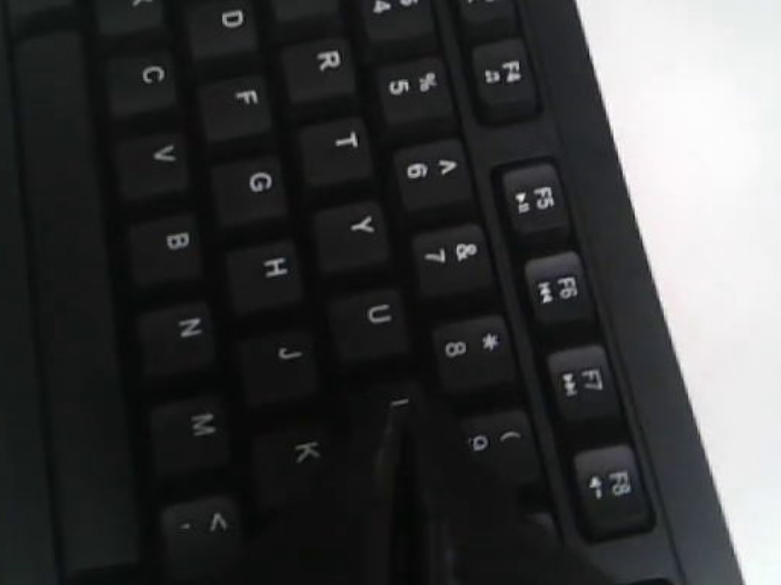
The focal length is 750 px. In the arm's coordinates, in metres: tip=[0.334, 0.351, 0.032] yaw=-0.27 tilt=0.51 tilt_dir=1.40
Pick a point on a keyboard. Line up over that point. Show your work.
Keyboard: at (268, 194)
Spot straight below the gripper: (406, 484)
Gap right in the picture ≈ -0.029 m
Gap up in the picture ≈ 0.057 m
Picture right, in the arm's axes = (cos(yaw), sin(yaw)) = (cos(-0.27), sin(-0.27)) = (0.964, -0.267)
Picture up, in the arm's axes = (-sin(yaw), cos(yaw)) = (0.267, 0.964)
Move = gap right × picture right + gap up × picture up = -0.029 × (0.964, -0.267) + 0.057 × (0.267, 0.964) = (-0.013, 0.063) m
New position = tip + move = (0.334, 0.351) + (-0.013, 0.063) = (0.321, 0.414) m
Distance to move = √((-0.013)² + 0.063²) = 0.064 m
Lined up already (within 0.02 m)? 0.064 ≥ 0.02, so no
